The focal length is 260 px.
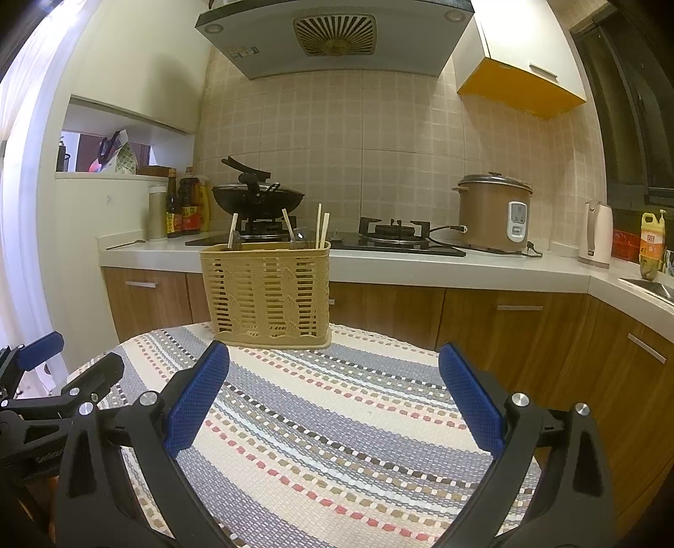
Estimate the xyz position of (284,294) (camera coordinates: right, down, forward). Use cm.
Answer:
(-6.8, 2.8, 34.3)

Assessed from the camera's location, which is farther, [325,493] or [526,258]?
[526,258]

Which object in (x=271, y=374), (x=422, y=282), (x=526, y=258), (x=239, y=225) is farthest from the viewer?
(x=239, y=225)

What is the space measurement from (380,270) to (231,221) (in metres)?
0.872

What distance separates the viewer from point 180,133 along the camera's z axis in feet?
3.105

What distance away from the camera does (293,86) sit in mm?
937

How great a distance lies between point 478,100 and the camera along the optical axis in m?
0.856

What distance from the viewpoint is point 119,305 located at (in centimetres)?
61.1

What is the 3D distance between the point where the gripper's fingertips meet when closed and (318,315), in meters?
0.228

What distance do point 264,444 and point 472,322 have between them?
48.9cm

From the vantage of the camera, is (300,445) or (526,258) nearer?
(300,445)

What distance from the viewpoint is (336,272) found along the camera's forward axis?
0.496 meters

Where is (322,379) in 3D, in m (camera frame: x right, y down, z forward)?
(-0.017, 0.129, 0.296)

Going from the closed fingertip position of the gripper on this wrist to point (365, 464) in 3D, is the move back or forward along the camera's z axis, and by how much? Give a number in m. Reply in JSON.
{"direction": "forward", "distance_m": 0.045}

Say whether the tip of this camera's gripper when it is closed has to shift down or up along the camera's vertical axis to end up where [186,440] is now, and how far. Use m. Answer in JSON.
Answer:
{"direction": "down", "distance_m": 0.018}

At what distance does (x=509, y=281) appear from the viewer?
46.3cm

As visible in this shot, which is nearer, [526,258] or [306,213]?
[526,258]

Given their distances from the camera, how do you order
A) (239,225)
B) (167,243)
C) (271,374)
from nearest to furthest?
1. (271,374)
2. (167,243)
3. (239,225)

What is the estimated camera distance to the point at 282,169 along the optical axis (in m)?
1.038

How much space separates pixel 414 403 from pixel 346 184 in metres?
0.937

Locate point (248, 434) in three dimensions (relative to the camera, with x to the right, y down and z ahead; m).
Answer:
(-0.084, 0.154, 0.203)

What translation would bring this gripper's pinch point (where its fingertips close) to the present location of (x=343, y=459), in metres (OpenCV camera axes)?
(0.006, 0.123, 0.052)

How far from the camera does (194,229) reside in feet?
3.160

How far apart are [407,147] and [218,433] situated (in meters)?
1.105

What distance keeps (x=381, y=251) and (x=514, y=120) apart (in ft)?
3.450

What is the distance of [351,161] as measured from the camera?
1.003 meters

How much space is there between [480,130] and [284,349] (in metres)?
1.170
